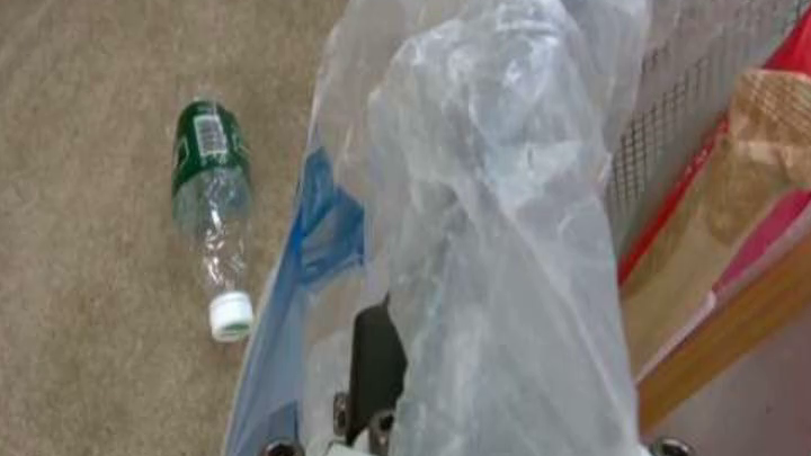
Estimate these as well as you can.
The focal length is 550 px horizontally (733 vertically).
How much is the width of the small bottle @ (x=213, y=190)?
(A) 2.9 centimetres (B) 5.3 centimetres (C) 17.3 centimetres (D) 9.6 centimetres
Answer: B
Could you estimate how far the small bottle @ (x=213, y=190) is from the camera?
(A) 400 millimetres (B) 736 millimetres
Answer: A
